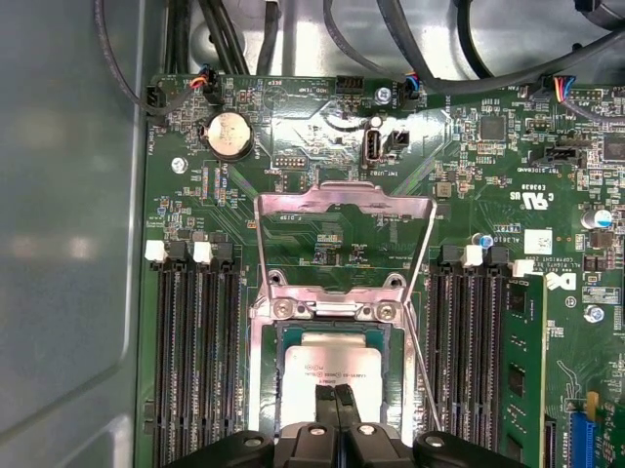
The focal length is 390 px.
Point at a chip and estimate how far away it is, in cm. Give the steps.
Location: (491, 124)
Opposite edges: (479, 128), (505, 128)
Span in pixels = 505 - 479 = 26 px
Actual span ≈ 1.2 cm
Depth = focal length × actual span / span in pixels = 390 × 1.2 / 26 = 18.0 cm
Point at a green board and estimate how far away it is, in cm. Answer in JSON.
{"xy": [472, 156], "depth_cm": 18.0}
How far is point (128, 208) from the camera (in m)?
0.172
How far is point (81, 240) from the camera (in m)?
0.139
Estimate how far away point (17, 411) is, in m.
0.110
